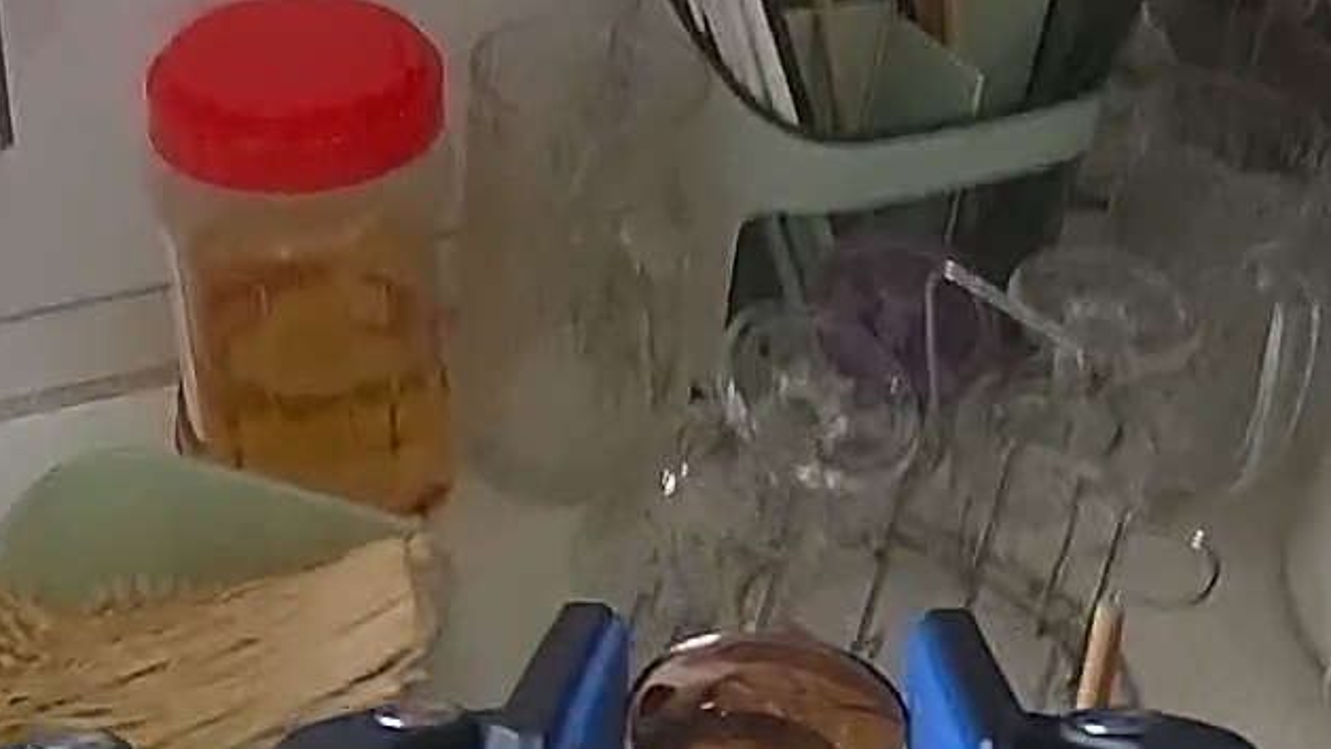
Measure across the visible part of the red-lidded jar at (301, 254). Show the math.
Real size ≈ 8.3 cm
Edge pixels: (171, 257), (437, 251)
Apparent size = √((437 - 171)² + (257 - 251)²) = 266 px
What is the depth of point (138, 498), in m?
0.45
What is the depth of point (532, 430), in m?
0.55
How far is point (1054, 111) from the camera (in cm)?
56.2
